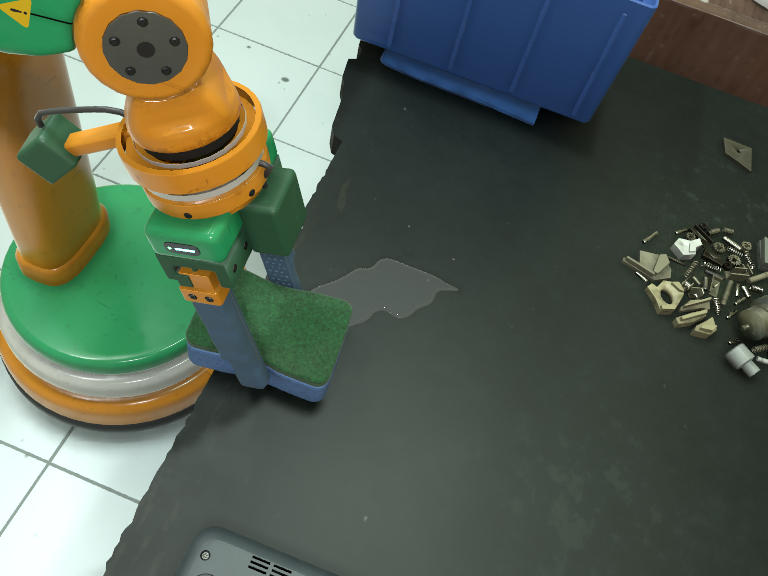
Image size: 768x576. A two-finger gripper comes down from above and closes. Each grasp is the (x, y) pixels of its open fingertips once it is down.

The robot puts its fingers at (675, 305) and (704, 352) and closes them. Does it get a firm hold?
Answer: Yes

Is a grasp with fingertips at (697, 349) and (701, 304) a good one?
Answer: Yes

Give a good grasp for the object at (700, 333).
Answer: [[684, 309], [708, 345]]

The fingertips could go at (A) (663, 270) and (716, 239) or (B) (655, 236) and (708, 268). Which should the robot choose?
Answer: B

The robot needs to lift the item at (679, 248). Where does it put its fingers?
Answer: [[660, 237], [706, 264]]

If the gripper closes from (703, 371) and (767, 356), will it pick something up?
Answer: Yes

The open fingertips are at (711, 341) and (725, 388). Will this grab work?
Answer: No

